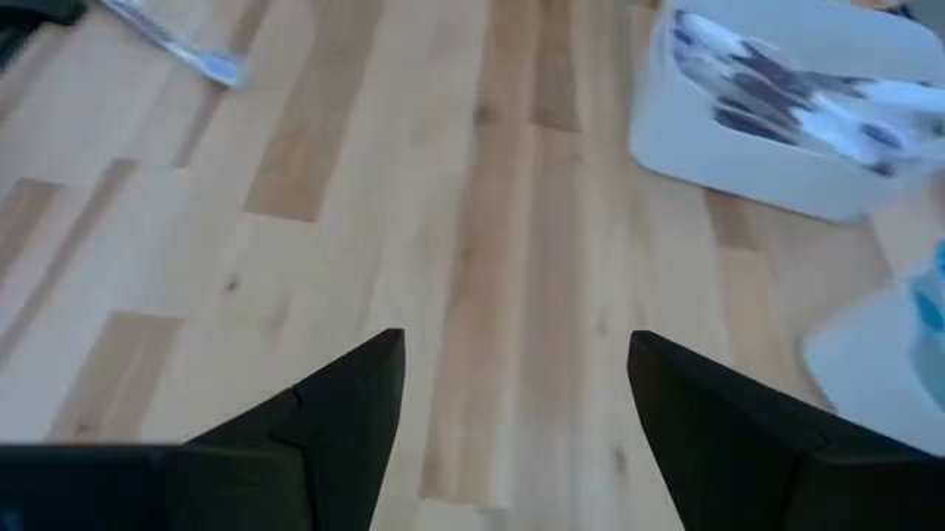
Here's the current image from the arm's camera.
Operator: Which is closer to the end-of-arm tool, the toothbrush at (217, 65) or the white bin at (845, 39)?
Robot: Between the white bin at (845, 39) and the toothbrush at (217, 65), the end-of-arm tool is nearest to the toothbrush.
